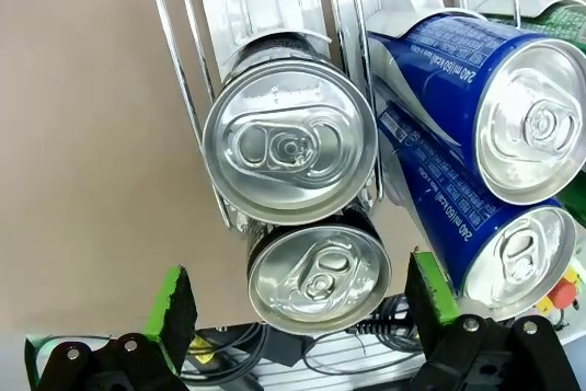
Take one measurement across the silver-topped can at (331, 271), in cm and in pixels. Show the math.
Physical span ≈ 5.1 cm
Edges: (248, 283), (389, 263)
Apparent span = √((389 − 248)² + (283 − 263)²) = 142 px
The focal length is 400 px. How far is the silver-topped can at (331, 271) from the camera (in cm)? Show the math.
Distance from the camera = focal length × physical span ÷ apparent span = 400 × 5.1 ÷ 142 = 14.4 cm
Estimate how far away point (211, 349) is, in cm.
49.5
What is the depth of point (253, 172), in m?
0.118
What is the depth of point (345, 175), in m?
0.118
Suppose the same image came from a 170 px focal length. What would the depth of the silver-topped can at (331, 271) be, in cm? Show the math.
Distance from the camera = focal length × physical span ÷ apparent span = 170 × 5.1 ÷ 142 = 6.1 cm
